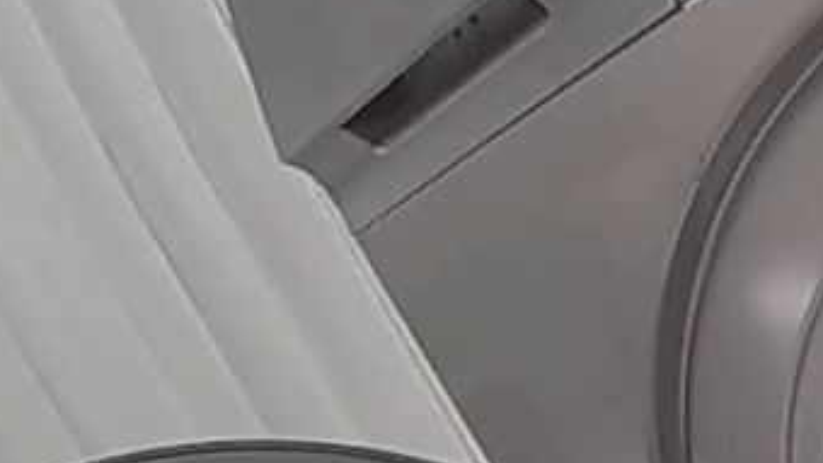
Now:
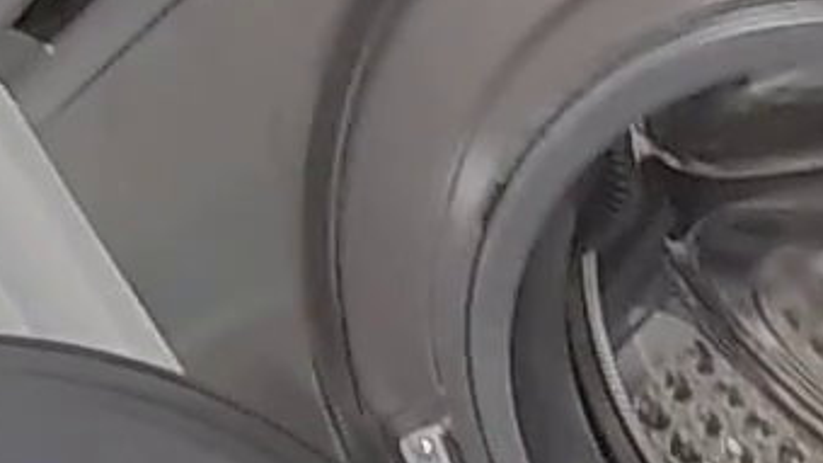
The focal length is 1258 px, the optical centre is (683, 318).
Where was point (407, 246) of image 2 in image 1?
[768, 361]
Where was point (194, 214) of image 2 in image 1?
[538, 324]
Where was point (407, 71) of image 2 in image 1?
[790, 187]
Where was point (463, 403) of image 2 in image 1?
out of view
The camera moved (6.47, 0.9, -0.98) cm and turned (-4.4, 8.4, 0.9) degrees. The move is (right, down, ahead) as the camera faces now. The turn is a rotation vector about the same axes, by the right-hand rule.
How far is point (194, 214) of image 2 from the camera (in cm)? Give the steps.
Same point in image 1: (538, 324)
Lens distortion: too large to triangulate
Depth by eye ≈ 47.3 cm
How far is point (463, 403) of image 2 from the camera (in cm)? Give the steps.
Same point in image 1: out of view, so can't triangulate
Depth by eye ≈ 46.7 cm
